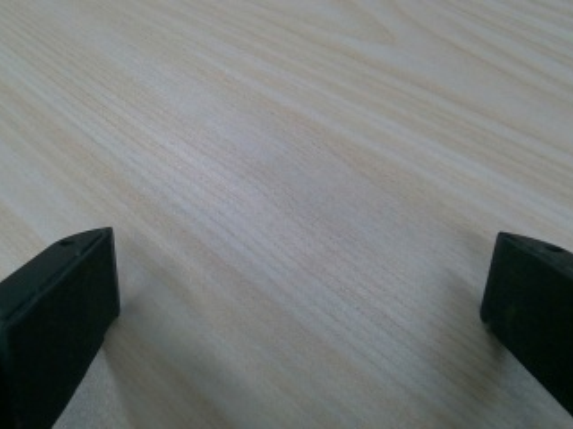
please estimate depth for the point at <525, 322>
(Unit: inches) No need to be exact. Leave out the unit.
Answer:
3
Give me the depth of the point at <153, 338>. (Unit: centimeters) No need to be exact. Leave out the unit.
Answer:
9
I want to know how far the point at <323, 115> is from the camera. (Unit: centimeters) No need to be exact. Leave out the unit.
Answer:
13
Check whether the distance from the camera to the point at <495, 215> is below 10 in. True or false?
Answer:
true
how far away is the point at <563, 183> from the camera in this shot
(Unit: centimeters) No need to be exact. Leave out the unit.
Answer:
12
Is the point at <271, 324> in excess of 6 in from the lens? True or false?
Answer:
false
